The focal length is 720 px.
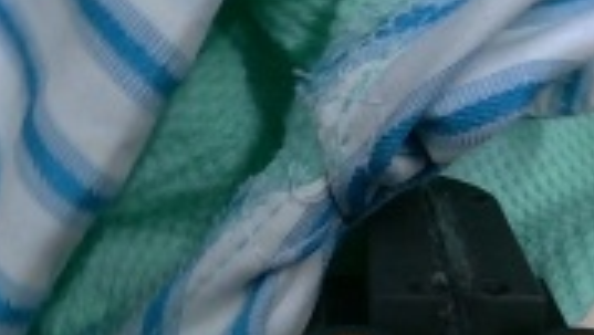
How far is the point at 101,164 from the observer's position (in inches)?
3.16

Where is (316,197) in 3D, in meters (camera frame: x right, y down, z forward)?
(0.003, 0.004, 0.086)

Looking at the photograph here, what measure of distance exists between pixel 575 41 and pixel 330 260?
0.039m

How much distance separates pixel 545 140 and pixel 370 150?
0.034 metres

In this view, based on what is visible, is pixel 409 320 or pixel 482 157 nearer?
pixel 409 320

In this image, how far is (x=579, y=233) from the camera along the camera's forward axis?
95 mm

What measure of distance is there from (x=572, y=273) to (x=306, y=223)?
37 millimetres

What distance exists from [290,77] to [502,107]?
1.33 inches

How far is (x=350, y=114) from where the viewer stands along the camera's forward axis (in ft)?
0.270

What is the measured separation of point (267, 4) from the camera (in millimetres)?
111

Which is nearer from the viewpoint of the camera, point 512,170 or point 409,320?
point 409,320

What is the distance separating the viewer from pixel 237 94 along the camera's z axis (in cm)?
10.3

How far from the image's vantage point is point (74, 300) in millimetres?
95

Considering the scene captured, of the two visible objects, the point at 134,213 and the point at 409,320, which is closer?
the point at 409,320

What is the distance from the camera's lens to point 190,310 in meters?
0.088

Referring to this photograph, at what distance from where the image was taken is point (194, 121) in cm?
10.2

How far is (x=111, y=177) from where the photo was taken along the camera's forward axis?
81 millimetres

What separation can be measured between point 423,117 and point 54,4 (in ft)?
0.142

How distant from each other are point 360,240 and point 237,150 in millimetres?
22

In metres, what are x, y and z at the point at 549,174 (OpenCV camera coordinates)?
(0.036, 0.001, 0.101)

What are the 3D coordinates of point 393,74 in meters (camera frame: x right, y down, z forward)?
(0.011, -0.010, 0.080)
